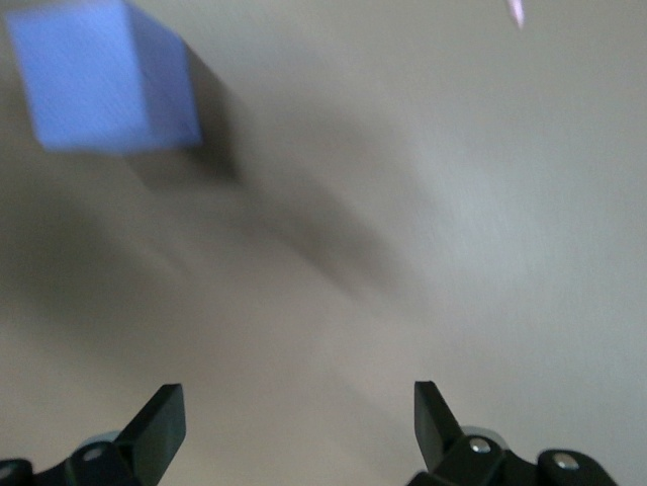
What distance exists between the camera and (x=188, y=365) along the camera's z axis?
278 millimetres

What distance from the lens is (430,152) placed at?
0.230m

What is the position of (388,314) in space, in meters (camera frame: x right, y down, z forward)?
(0.041, 0.045, 0.253)

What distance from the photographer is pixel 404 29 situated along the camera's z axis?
218mm

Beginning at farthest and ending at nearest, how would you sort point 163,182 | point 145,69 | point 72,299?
point 72,299
point 163,182
point 145,69

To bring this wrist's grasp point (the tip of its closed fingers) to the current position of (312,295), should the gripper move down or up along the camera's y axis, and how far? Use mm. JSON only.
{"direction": "up", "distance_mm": 27}

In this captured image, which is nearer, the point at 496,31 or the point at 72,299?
the point at 496,31

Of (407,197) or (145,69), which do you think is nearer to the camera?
(145,69)

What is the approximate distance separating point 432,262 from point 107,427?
273mm

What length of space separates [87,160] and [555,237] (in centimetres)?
29.9

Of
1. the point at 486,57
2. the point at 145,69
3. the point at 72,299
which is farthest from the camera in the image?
the point at 72,299

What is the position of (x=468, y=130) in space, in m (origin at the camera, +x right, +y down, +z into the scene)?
(0.082, -0.066, 0.225)

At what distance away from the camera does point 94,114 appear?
0.185 m

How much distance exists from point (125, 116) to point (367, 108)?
0.422 ft

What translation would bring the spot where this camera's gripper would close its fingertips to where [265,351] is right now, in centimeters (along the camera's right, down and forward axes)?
(-3.1, 1.4, 10.5)

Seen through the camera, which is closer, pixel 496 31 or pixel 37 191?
pixel 496 31

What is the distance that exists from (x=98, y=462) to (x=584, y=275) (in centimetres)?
25.6

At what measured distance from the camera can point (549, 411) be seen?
0.254 metres

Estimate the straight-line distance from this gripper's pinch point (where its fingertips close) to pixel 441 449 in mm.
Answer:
67

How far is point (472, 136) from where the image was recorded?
22.5 centimetres

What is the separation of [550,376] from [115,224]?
0.302 meters

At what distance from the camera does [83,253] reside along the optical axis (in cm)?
26.9

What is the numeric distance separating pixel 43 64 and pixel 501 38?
23.4cm

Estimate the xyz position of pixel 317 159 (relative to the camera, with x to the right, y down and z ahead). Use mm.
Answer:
(-5, -52, 238)

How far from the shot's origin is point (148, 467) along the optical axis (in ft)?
0.387

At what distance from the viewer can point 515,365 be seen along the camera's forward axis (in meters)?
0.250

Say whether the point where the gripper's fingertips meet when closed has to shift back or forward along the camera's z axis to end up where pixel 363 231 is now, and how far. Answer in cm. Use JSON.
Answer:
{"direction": "forward", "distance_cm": 8.0}
